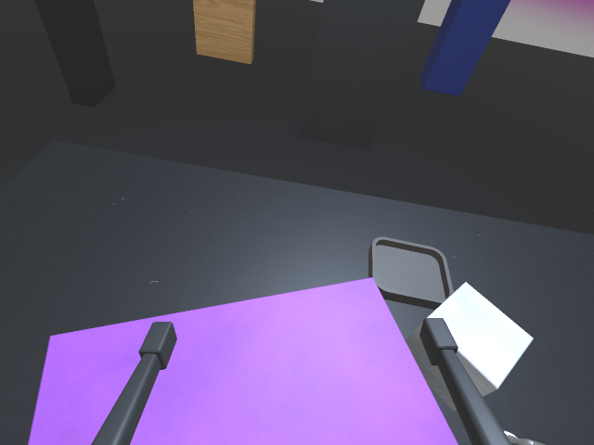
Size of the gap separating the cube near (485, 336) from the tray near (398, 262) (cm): 0.5
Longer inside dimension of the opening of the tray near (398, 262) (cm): 6.3
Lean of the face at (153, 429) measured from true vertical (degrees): 90
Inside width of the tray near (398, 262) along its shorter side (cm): 5.4
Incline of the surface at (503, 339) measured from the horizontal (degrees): 0
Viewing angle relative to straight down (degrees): 44
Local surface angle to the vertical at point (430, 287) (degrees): 90
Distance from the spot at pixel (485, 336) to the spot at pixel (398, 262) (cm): 10.2
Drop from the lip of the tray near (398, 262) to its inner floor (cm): 0.8
